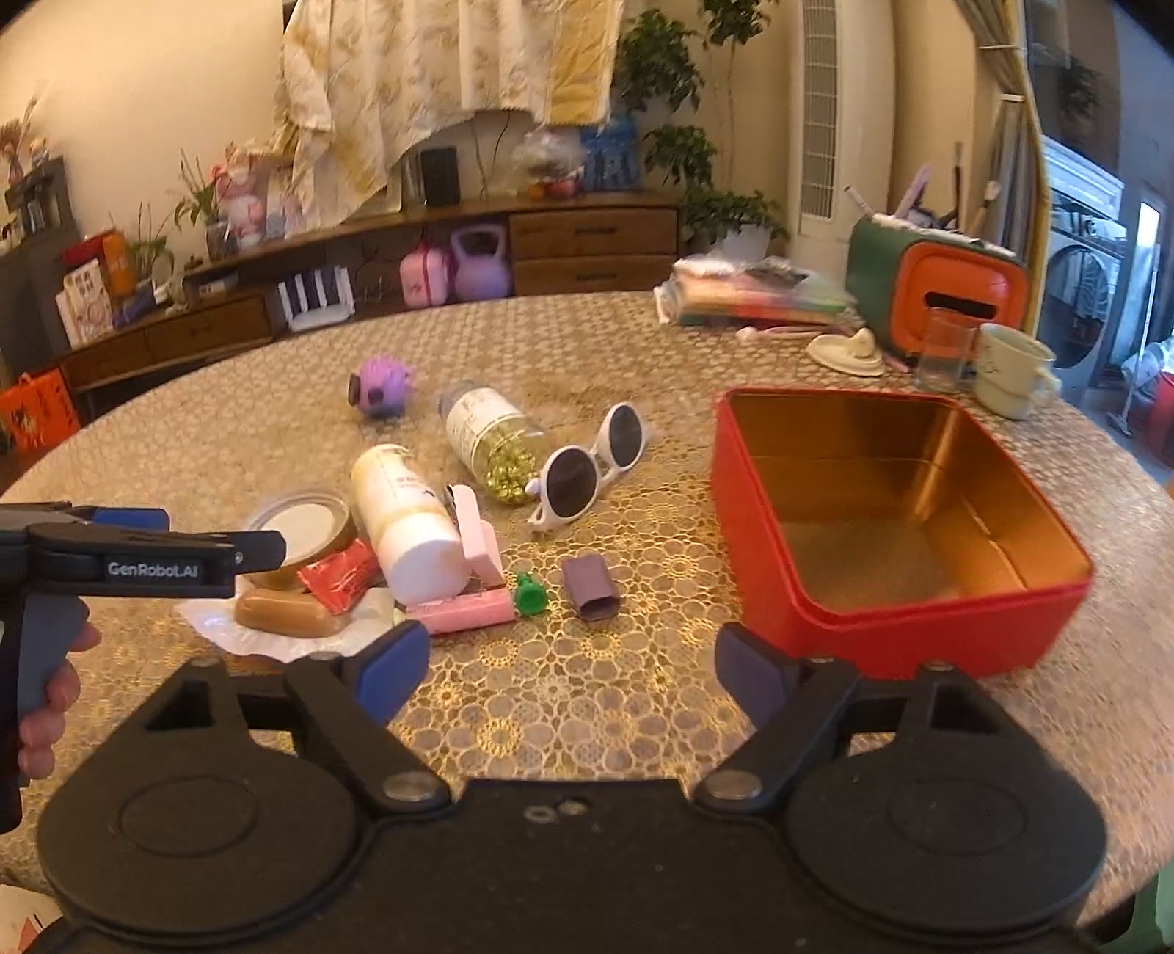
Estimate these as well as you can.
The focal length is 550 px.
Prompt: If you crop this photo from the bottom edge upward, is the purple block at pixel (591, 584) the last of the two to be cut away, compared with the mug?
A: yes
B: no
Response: B

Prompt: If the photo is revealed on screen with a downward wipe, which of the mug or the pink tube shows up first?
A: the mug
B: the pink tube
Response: A

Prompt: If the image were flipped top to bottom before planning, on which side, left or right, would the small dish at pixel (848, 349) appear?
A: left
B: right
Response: B

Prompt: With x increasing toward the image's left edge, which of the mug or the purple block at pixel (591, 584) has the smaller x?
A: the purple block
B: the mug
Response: B

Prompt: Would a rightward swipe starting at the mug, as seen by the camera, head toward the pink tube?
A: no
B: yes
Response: A

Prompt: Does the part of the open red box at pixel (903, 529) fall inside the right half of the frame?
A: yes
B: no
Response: A

